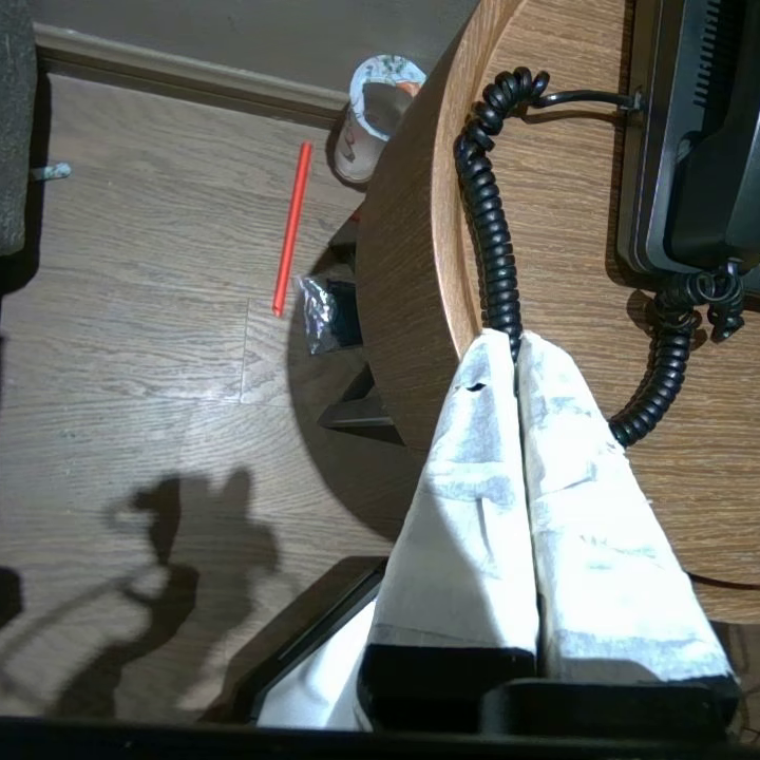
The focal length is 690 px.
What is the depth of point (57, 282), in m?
0.799
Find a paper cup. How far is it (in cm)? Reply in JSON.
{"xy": [373, 112], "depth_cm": 77.0}
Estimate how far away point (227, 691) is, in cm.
85.7
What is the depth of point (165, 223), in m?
0.850
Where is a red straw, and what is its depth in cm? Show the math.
Pixel: (291, 227)
Opposite edges: (276, 314), (308, 141)
Size in pixels = sqrt((308 - 276)^2 + (314 - 141)^2) = 176 px
Actual size ≈ 24.1 cm
Depth = focal length * actual size / size in pixels = 690 * 24.1 / 176 = 94.5 cm
